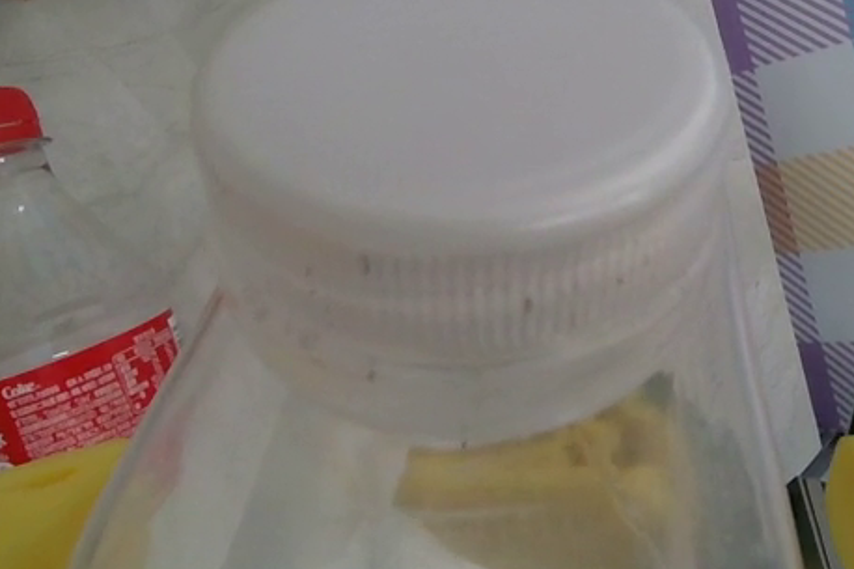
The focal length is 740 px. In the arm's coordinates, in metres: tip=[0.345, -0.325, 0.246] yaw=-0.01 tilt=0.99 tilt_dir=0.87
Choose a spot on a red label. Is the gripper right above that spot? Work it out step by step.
Red label: pixel (84, 398)
Where the gripper would land: (100, 428)
Error right in the image: about -0.005 m
Error up in the image: about 0.008 m
Image right, in the arm's axes = (cos(yaw), sin(yaw)) = (cos(-0.01), sin(-0.01)) = (1.000, -0.010)
Image up, in the arm's axes = (-sin(yaw), cos(yaw)) = (0.010, 1.000)
Move = error right * image right + error up * image up = -0.005 * (1.000, -0.010) + 0.008 * (0.010, 1.000) = (-0.005, 0.008) m
Target = tip + move = (0.345, -0.325) + (-0.005, 0.008) = (0.340, -0.317) m
Distance to move = sqrt((-0.005)^2 + 0.008^2) = 0.009 m
Lined up (within 0.02 m)? 0.009 < 0.02, so yes
